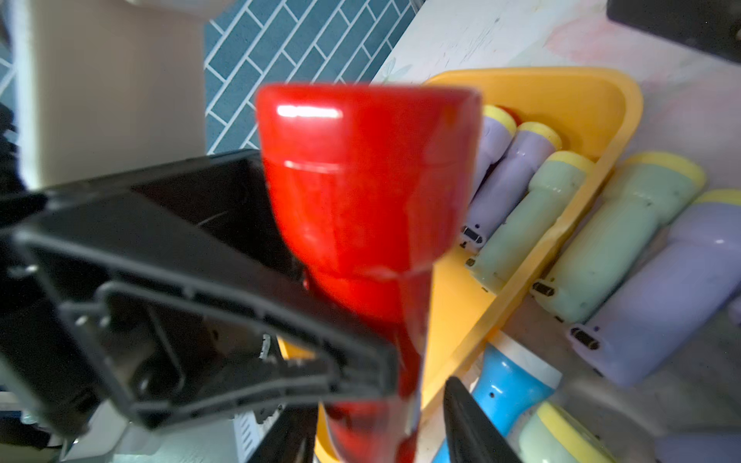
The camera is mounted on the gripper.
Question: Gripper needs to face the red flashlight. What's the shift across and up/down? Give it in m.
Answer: Slide 0.001 metres left and 0.080 metres up.

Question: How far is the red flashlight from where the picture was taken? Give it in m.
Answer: Somewhere near 0.043 metres.

